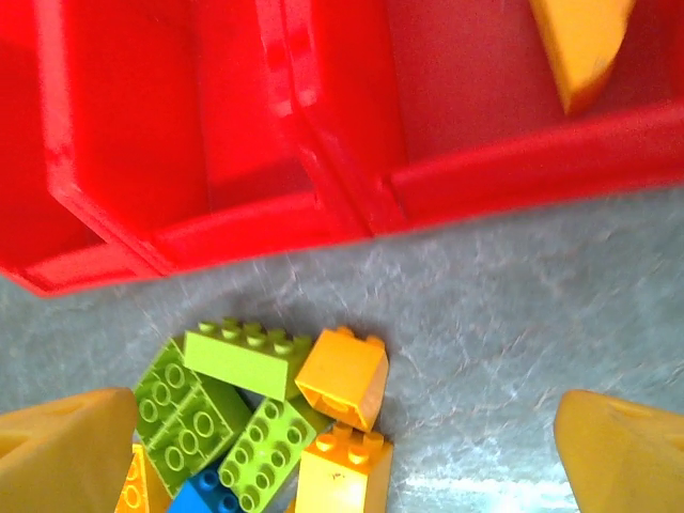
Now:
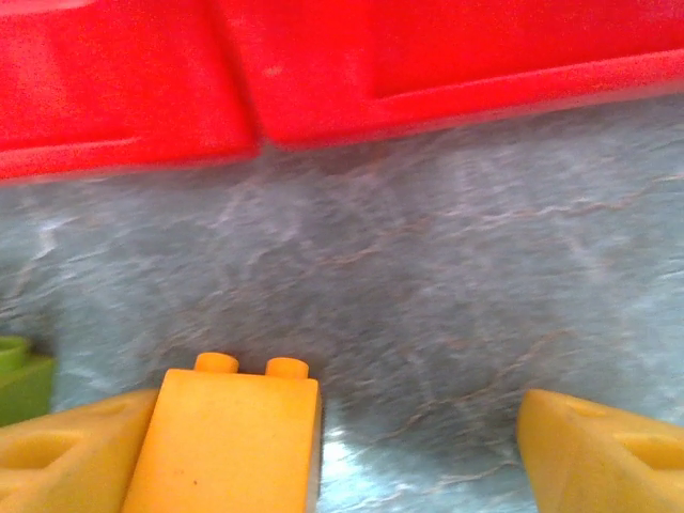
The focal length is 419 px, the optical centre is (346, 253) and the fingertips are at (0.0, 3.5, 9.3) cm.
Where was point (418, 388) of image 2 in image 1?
[461, 353]
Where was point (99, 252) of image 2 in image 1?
[314, 281]
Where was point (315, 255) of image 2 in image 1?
[408, 282]
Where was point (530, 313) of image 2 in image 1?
[520, 314]
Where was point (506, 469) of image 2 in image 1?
[512, 404]
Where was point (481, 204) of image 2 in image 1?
[489, 256]
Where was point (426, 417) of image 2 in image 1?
[466, 369]
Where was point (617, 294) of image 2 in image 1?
[570, 304]
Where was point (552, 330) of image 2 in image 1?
[533, 324]
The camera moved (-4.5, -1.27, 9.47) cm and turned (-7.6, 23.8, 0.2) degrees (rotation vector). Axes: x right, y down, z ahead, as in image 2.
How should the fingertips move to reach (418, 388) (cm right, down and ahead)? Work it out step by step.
Same point in image 1: (461, 353)
Lens distortion: small
Corrected for the turn = (461, 353) rotated by (7.6, -23.8, -0.2) degrees = (283, 293)
Disparity in x = 283 - 418 = -135 px
Pixels from centre = 283 - 346 = -63 px
Depth = (focal length · move right - pixels from centre · move ahead) / disparity = (419 · (-4.5) - (-63) · 9.47) / (-135) = (-1885.5 - (-596.61)) / (-135) = -1288.89 / (-135) = 9.5 cm
Right of the camera = (x - centre x) · depth / focal length = (418 - 346) · 9.5 / 419 = 1.6 cm
Down from the camera = (y - centre y) · depth / focal length = (388 - 253) · 9.5 / 419 = 3.1 cm
Offset = (right, down, depth) - fingertips = (1.6, 3.1, 9.5) - (0.0, 3.5, 9.3) = (1.6, -0.4, 0.2) cm
Between the fingers? yes
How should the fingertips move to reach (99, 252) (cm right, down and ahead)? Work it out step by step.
Same point in image 1: (314, 281)
Lens distortion: small
Corrected for the turn = (314, 281) rotated by (7.6, -23.8, -0.2) degrees = (121, 225)
Disparity in y = 225 - 252 = -27 px
Pixels from centre = 225 - 253 = -28 px
Depth = (focal length · move down - pixels from centre · move ahead) / disparity = (419 · (-1.27) - (-28) · 9.47) / (-27) = (-532.13 - (-265.16)) / (-27) = -266.97 / (-27) = 9.9 cm
Right of the camera = (x - centre x) · depth / focal length = (99 - 346) · 9.9 / 419 = -5.8 cm
Down from the camera = (y - centre y) · depth / focal length = (252 - 253) · 9.9 / 419 = 0.0 cm
Offset = (right, down, depth) - fingertips = (-5.8, 0.0, 9.9) - (0.0, 3.5, 9.3) = (-5.8, -3.5, 0.6) cm
Between the fingers? no
